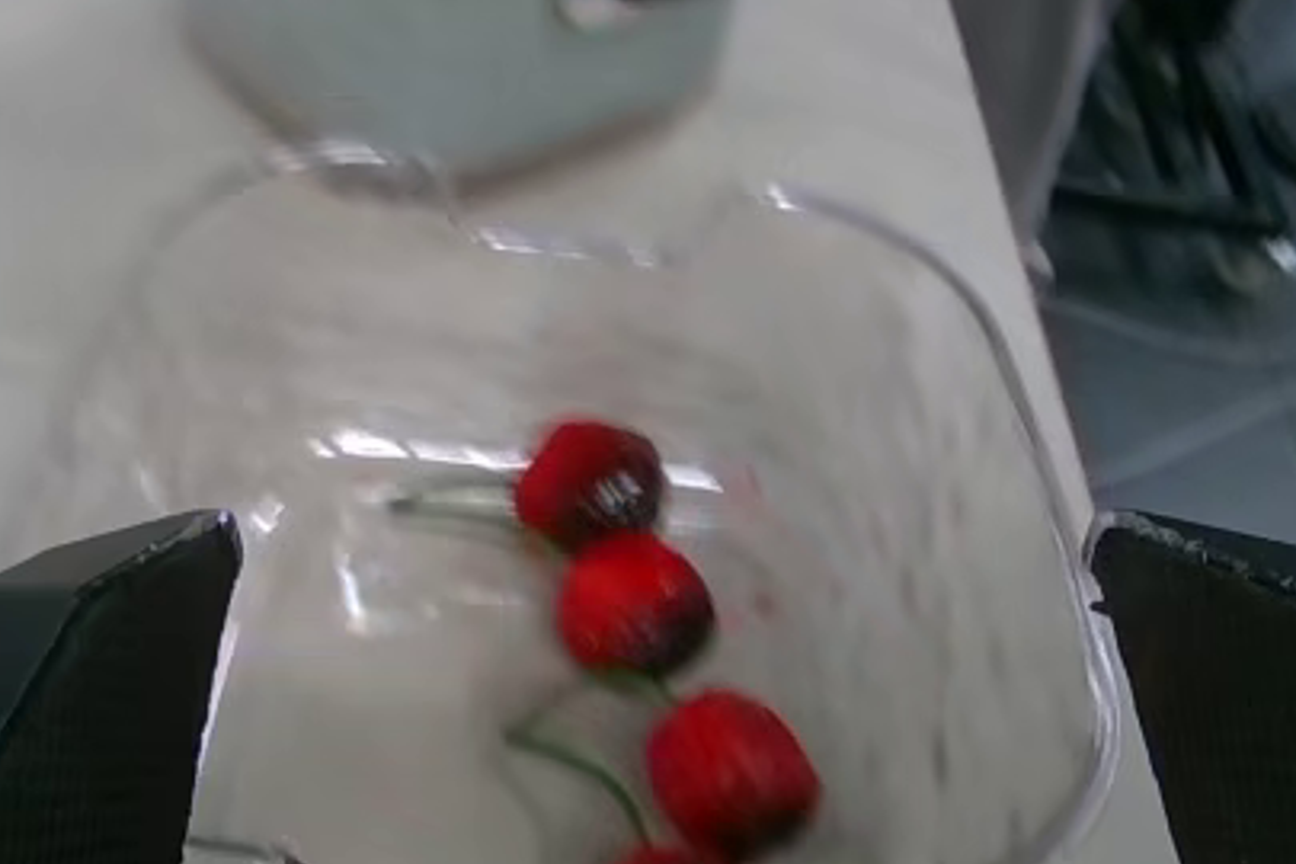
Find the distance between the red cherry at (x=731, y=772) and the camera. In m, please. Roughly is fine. roughly 0.22 m
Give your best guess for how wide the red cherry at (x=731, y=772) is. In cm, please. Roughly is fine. roughly 3 cm
